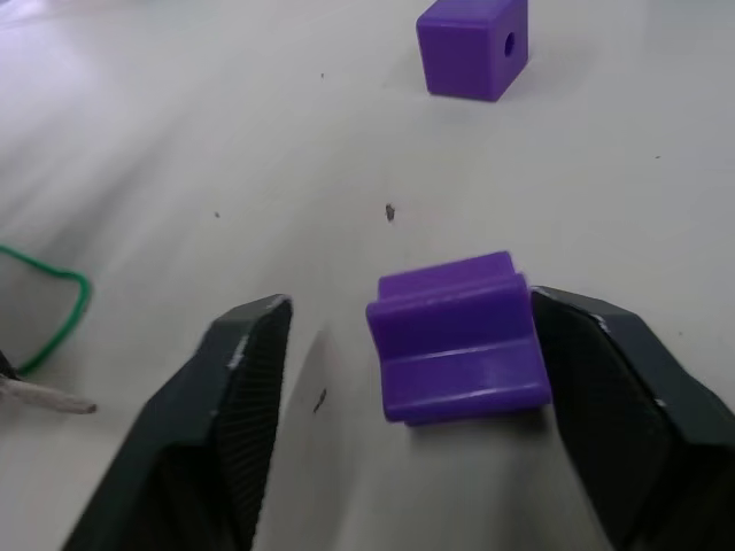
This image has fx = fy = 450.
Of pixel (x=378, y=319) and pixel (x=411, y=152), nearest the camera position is pixel (x=378, y=319).
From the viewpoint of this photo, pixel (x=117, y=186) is 0.206 meters away.
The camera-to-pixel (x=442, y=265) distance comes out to 0.104 meters.
